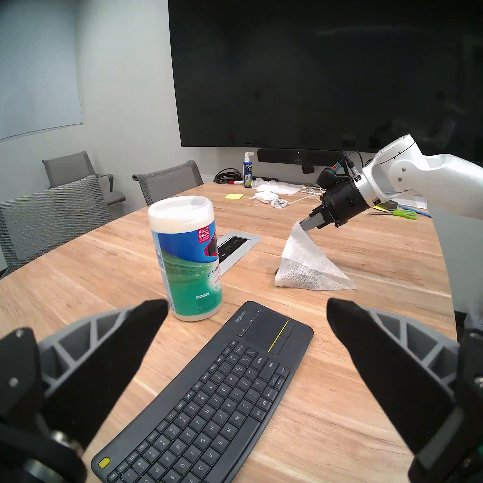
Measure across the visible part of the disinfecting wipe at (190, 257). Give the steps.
True size: about 9.9 cm
Endpoints: (158, 261), (218, 255)
Size in pixels = sqrt((218 - 158)^2 + (261 - 255)^2) = 60 px
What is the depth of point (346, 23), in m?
0.849
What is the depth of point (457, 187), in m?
0.338
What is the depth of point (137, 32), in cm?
145.2
